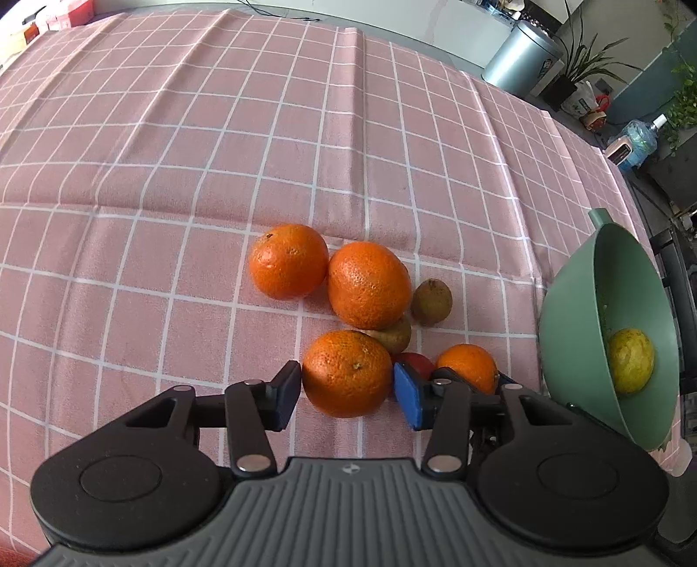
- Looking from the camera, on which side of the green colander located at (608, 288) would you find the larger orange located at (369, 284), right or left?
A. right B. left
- B
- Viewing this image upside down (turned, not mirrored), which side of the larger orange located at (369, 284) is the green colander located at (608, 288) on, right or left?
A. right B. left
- B
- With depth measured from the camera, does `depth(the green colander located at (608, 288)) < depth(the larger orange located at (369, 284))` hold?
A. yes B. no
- B
